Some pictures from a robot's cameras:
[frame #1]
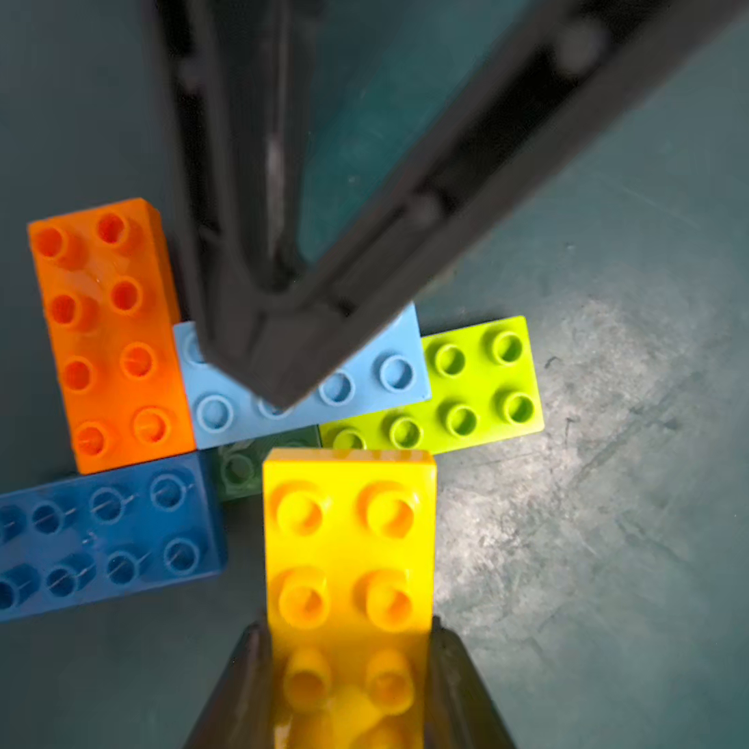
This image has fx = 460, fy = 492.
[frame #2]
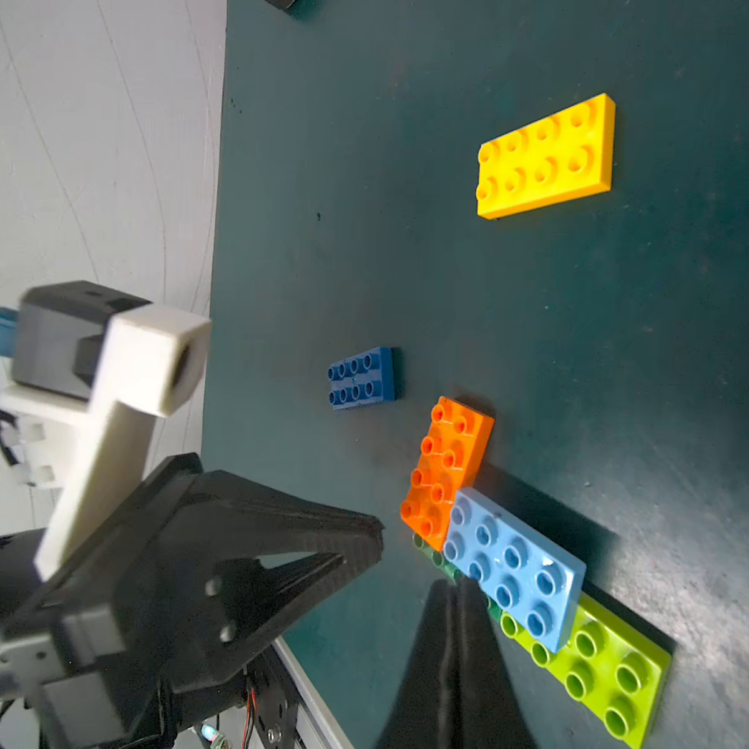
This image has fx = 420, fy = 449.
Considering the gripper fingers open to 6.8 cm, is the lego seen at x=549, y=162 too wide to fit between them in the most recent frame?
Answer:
No.
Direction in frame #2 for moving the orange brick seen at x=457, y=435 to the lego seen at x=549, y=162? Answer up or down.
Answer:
up
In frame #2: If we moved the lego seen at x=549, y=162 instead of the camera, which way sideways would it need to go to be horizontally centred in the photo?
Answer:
left
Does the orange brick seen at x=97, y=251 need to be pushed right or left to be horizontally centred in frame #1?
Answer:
right
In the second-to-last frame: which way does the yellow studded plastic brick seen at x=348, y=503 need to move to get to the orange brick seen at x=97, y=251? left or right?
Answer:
left
